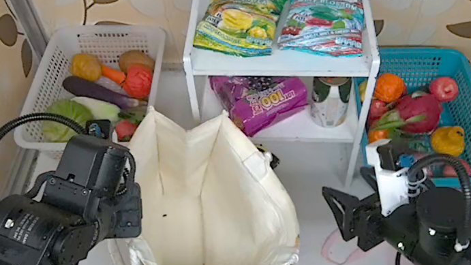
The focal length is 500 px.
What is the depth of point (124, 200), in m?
0.621
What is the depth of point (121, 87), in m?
1.108
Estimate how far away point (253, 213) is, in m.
0.783
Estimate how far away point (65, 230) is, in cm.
45.3
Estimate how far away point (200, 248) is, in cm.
91.7
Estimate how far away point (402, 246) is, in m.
0.615
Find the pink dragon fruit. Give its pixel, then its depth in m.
(420, 114), 1.028 m
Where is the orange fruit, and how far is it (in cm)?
(390, 86), 104.8 cm
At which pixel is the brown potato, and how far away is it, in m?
(84, 66), 1.140 m
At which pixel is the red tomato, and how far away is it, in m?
(138, 82), 1.091 m
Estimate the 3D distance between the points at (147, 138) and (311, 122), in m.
0.307
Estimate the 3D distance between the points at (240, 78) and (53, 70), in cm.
47.9
